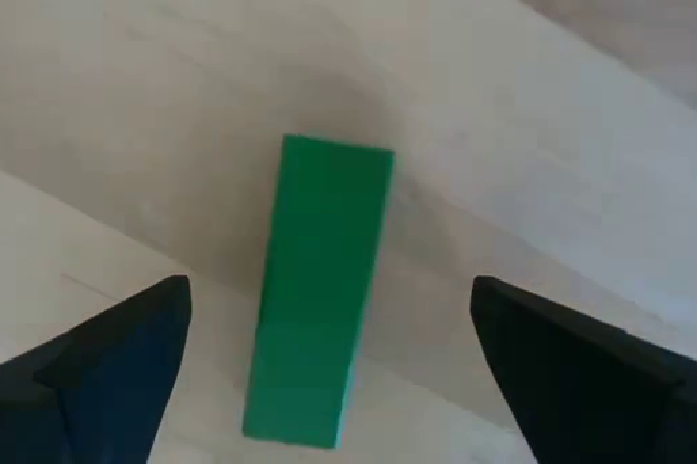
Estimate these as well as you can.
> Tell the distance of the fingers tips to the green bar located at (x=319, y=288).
~12mm.
